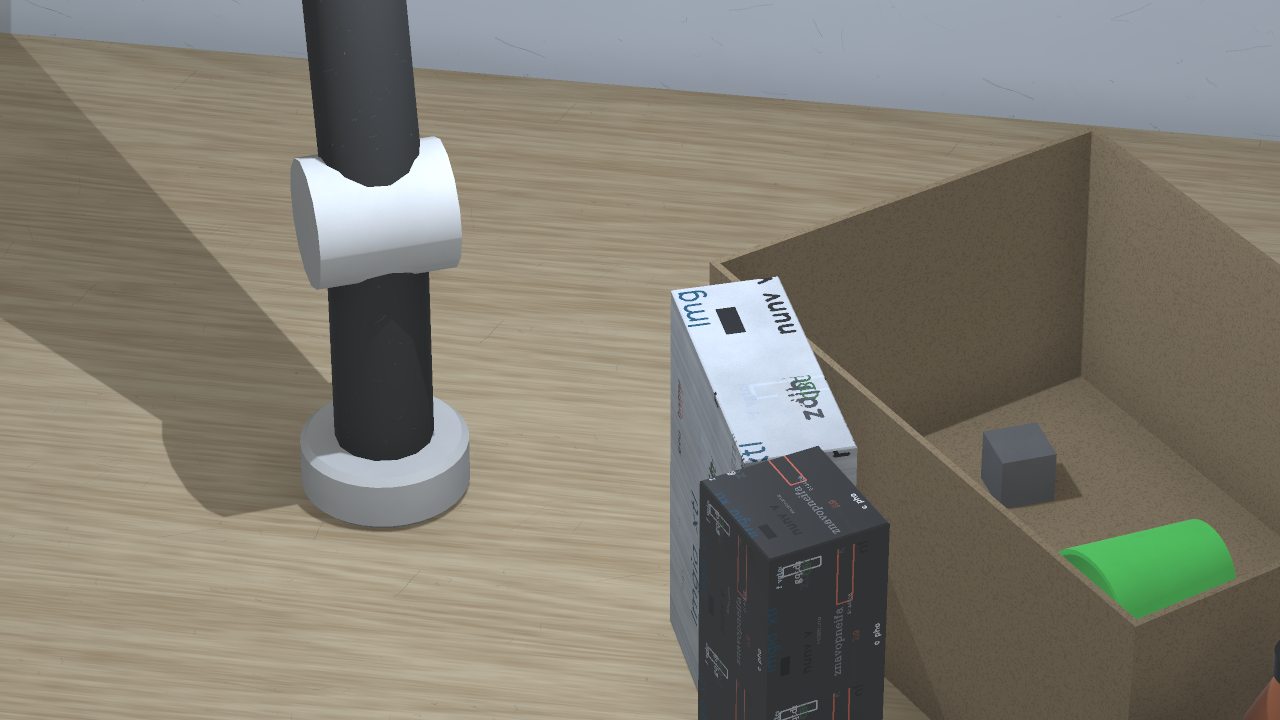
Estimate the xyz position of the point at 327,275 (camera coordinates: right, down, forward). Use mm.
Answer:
(-169, -46, 2527)

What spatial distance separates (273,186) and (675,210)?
0.25 meters

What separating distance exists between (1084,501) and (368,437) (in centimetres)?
40.6

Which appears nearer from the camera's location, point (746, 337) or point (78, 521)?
point (746, 337)

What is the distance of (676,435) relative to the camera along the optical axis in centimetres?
246.5

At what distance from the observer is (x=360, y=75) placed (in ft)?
8.20

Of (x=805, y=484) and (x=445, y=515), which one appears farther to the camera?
(x=445, y=515)

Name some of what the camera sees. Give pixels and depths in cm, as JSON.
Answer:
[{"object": "block", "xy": [1018, 465], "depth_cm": 261.6}]

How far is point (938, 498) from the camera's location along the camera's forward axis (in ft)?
7.88

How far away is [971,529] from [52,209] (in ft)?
2.50

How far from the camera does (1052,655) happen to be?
2.35 metres

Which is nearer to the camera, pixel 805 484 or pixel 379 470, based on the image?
pixel 805 484

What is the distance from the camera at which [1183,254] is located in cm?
260.4

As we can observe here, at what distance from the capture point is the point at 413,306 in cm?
256.6

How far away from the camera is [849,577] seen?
7.382 ft

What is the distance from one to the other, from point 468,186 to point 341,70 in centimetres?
42.1

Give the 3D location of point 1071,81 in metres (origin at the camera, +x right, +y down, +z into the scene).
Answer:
(0.273, -0.176, 2.956)

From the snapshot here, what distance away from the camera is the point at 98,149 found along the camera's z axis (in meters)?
2.95
